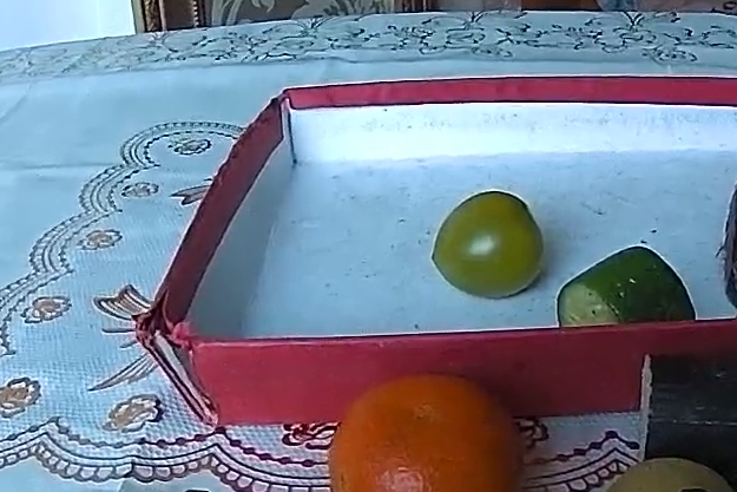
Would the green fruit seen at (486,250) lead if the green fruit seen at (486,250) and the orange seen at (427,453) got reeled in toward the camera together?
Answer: No.
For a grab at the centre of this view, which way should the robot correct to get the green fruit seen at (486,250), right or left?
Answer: Right.
